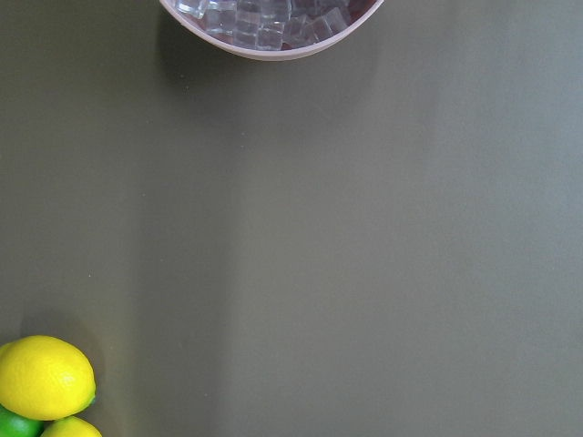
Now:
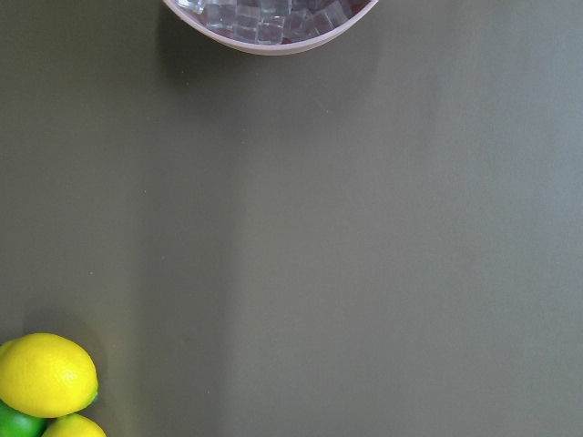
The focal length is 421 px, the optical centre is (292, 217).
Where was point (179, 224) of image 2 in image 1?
[178, 227]
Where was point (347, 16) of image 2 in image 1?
[346, 23]
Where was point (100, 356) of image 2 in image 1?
[98, 358]
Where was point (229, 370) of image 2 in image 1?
[226, 374]
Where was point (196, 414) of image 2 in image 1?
[193, 417]
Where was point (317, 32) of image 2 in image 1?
[316, 38]
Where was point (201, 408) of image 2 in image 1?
[199, 411]
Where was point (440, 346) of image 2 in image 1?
[436, 350]
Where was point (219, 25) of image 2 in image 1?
[219, 30]
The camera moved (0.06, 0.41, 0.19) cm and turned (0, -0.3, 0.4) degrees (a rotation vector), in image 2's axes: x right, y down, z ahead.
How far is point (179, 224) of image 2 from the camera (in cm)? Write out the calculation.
Match in image 1: (178, 227)
Lens distortion: small
With the camera's turn undone = (178, 227) rotated by (0, 0.3, -0.4) degrees = (180, 228)
Shift in y = 228 - 224 = 4 px, too small to triangulate
Depth ≈ 40.2 cm
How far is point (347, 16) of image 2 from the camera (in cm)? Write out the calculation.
Match in image 1: (346, 23)
Lens distortion: small
With the camera's turn undone = (346, 23) rotated by (0, 0.3, -0.4) degrees = (347, 22)
Shift in y = 22 - 16 = 6 px, too small to triangulate
Depth ≈ 32.7 cm
